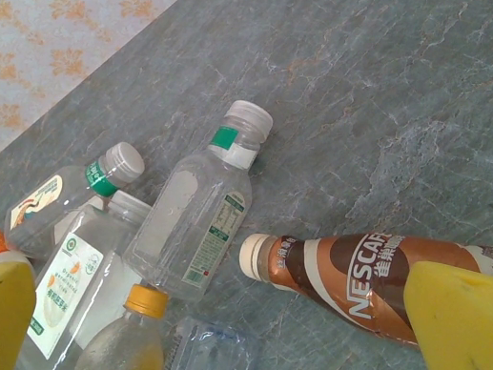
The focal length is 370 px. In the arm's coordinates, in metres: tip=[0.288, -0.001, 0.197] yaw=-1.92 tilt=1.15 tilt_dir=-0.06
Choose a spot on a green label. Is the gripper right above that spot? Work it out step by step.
Green label: at (98, 182)
Where the gripper would land: (386, 345)
Gap right in the picture: about -0.228 m
Gap up in the picture: about 0.153 m
Picture right, in the arm's axes = (cos(yaw), sin(yaw)) = (cos(-1.92), sin(-1.92)) = (-0.342, -0.940)
Picture up, in the arm's axes = (-sin(yaw), cos(yaw)) = (0.940, -0.342)
Move = gap right * picture right + gap up * picture up = -0.228 * (-0.342, -0.940) + 0.153 * (0.940, -0.342) = (0.222, 0.162) m
Target = tip + move = (0.288, -0.001) + (0.222, 0.162) = (0.510, 0.161) m
Length of the move = sqrt(0.222^2 + 0.162^2) = 0.275 m
Lined up (within 0.02 m)? 0.275 >= 0.02, so no
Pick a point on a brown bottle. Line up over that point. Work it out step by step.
Brown bottle: at (353, 275)
Where the gripper would land: (386, 345)
Gap right in the picture: about 0.003 m
Gap up in the picture: about 0.029 m
Picture right, in the arm's axes = (cos(yaw), sin(yaw)) = (cos(-1.92), sin(-1.92)) = (-0.342, -0.940)
Picture up, in the arm's axes = (-sin(yaw), cos(yaw)) = (0.940, -0.342)
Move = gap right * picture right + gap up * picture up = 0.003 * (-0.342, -0.940) + 0.029 * (0.940, -0.342) = (0.026, -0.013) m
Target = tip + move = (0.288, -0.001) + (0.026, -0.013) = (0.314, -0.014) m
Length of the move = sqrt(0.026^2 + (-0.013)^2) = 0.029 m
Lined up before the move (within 0.02 m)? 0.029 >= 0.02, so no
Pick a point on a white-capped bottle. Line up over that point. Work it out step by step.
White-capped bottle: at (179, 246)
Where the gripper would land: (386, 345)
Gap right in the picture: about -0.113 m
Gap up in the picture: about 0.066 m
Picture right, in the arm's axes = (cos(yaw), sin(yaw)) = (cos(-1.92), sin(-1.92)) = (-0.342, -0.940)
Picture up, in the arm's axes = (-sin(yaw), cos(yaw)) = (0.940, -0.342)
Move = gap right * picture right + gap up * picture up = -0.113 * (-0.342, -0.940) + 0.066 * (0.940, -0.342) = (0.101, 0.084) m
Target = tip + move = (0.288, -0.001) + (0.101, 0.084) = (0.389, 0.083) m
Length of the move = sqrt(0.101^2 + 0.084^2) = 0.131 m
Lined up before the move (within 0.02 m)? 0.131 >= 0.02, so no
